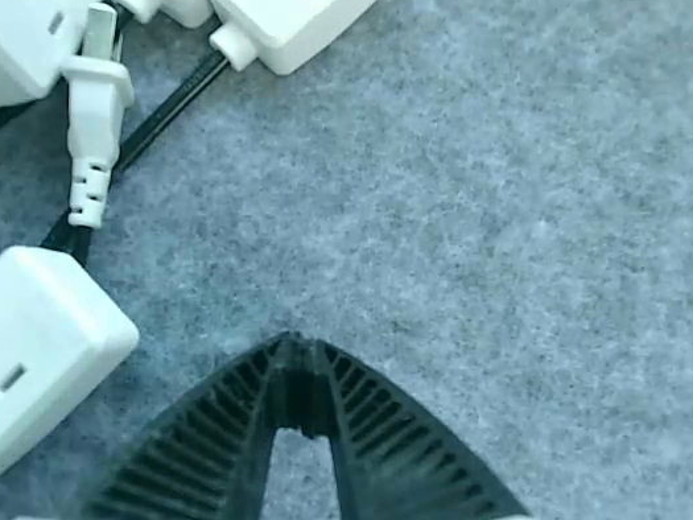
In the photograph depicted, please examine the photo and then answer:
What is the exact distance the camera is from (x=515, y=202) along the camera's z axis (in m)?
0.154

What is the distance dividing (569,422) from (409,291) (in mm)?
49

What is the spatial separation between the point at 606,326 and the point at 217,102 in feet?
0.378

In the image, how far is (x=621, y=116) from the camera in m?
0.157

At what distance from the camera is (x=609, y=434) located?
145 millimetres

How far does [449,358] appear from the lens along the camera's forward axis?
147 mm

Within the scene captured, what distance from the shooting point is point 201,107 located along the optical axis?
0.517 ft

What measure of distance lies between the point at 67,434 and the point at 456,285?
101 millimetres

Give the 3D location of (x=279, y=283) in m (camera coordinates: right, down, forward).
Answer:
(-0.017, 0.006, 0.150)

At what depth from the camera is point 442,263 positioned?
0.151 meters

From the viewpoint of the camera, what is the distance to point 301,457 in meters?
0.144

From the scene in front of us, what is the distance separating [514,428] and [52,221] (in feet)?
0.416

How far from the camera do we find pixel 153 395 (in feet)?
0.477

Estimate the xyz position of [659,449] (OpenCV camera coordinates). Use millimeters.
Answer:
(75, 45, 144)

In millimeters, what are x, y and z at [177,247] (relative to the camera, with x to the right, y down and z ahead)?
(-43, -3, 152)

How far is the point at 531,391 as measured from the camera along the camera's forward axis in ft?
0.479

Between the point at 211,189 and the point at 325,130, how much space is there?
34 millimetres

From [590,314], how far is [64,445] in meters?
0.132
